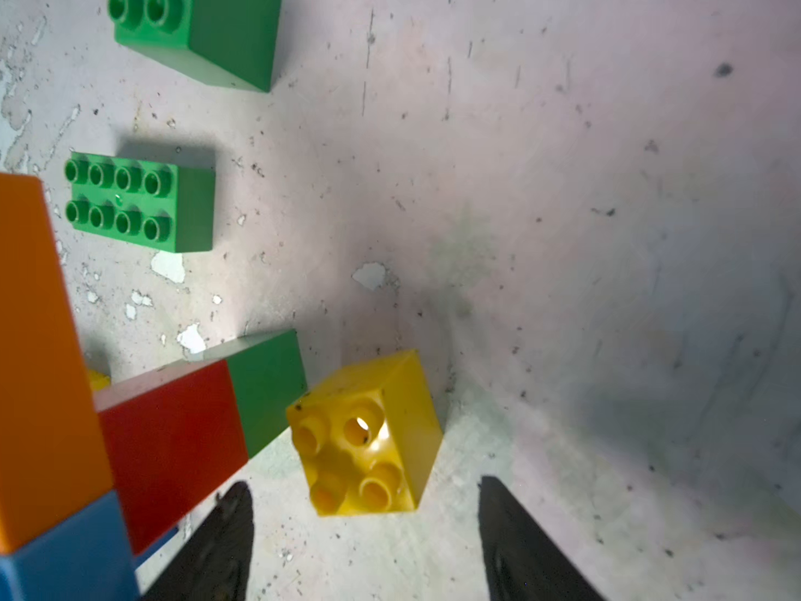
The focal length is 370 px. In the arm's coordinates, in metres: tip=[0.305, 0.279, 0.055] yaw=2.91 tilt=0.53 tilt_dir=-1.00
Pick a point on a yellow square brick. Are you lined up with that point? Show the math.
Yellow square brick: at (366, 439)
Where the gripper would land: (364, 486)
Error right in the image ~ 0.001 m
Error up in the image ~ 0.013 m
Image right, in the arm's axes = (cos(yaw), sin(yaw)) = (cos(2.91), sin(2.91)) = (-0.973, 0.230)
Image up, in the arm's axes = (-sin(yaw), cos(yaw)) = (-0.230, -0.973)
Move = error right * image right + error up * image up = 0.001 * (-0.973, 0.230) + 0.013 * (-0.230, -0.973) = (-0.004, -0.012) m
New position = tip + move = (0.305, 0.279) + (-0.004, -0.012) = (0.301, 0.267) m
Distance to move = sqrt((-0.004)**2 + (-0.012)**2) = 0.013 m
Lined up (within 0.02 m)? 0.013 < 0.02, so yes
